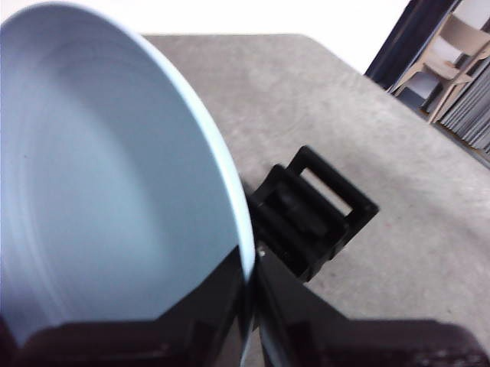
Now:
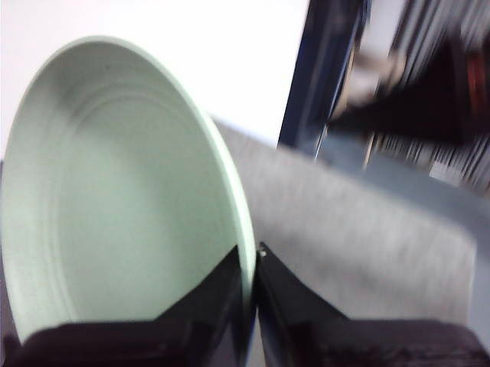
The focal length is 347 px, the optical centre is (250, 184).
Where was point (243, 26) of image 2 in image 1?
out of view
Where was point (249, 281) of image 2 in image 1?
moved
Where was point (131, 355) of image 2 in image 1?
on the gripper
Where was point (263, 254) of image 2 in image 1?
on the gripper
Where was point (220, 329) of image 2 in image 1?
on the gripper
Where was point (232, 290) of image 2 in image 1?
on the gripper
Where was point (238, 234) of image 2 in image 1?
moved
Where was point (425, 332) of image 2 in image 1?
on the gripper
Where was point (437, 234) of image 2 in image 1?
out of view
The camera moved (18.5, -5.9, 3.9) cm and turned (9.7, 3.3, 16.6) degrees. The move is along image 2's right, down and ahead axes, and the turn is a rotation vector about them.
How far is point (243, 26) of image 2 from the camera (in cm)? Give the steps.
In image 1: out of view, so can't triangulate
Depth by eye ~ 106.6 cm
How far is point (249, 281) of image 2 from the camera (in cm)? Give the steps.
In image 1: it moved, so can't triangulate
Depth by eye ~ 11.1 cm
